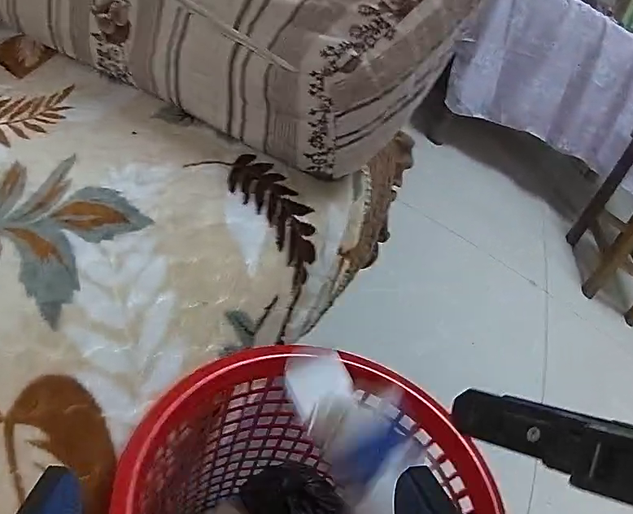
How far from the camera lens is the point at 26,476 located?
7.23 inches

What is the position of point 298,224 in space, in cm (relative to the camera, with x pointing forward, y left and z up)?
(40.6, 1.4, 2.6)

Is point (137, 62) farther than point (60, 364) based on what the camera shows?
Yes

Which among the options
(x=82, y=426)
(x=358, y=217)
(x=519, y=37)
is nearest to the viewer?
(x=82, y=426)

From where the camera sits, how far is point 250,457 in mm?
323

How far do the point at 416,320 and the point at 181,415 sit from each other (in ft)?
2.820

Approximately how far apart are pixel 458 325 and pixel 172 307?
35.23 inches

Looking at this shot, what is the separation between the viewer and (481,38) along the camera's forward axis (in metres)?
1.571

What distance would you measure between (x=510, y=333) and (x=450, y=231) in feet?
1.166

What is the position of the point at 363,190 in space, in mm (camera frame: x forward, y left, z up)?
(518, -49, 69)

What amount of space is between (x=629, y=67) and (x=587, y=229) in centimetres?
61.2

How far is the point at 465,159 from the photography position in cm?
182.2

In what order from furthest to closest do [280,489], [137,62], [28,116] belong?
[137,62] → [28,116] → [280,489]

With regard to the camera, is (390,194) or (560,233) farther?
(560,233)

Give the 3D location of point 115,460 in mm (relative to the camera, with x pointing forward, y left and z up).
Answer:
(214, 97, -98)

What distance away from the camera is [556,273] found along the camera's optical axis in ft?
4.698

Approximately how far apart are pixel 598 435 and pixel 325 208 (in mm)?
335

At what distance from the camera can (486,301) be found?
118.3 cm

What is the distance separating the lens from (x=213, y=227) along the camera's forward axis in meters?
0.353

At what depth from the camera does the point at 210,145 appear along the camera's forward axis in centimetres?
43.4

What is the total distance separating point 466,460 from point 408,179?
51.32 inches

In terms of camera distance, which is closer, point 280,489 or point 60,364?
point 60,364

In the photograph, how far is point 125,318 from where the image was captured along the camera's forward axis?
0.884 ft
